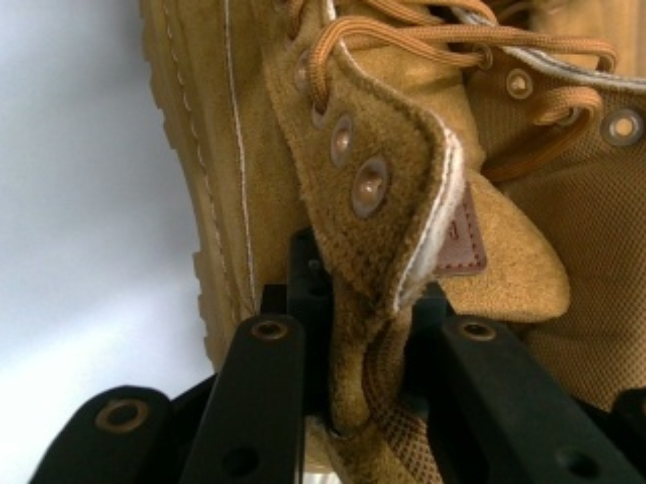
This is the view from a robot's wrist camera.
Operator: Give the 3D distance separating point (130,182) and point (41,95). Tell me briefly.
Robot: Measured point to point, point (130,182) and point (41,95) are 58 mm apart.
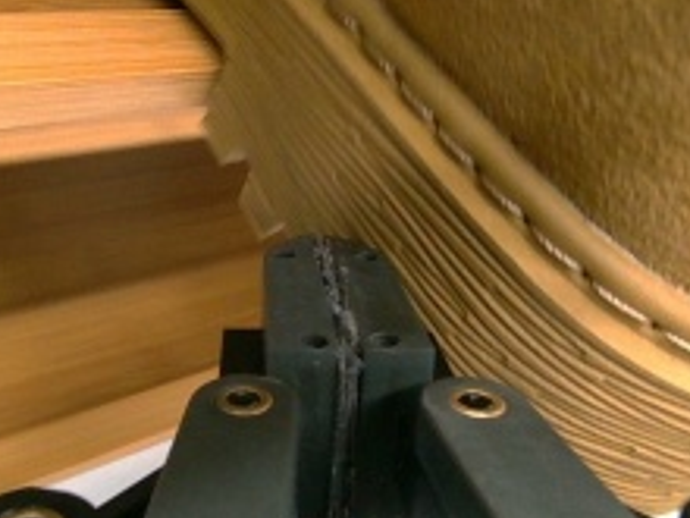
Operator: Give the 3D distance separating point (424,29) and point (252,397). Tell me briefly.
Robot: Measured point to point, point (424,29) and point (252,397) are 81 mm apart.
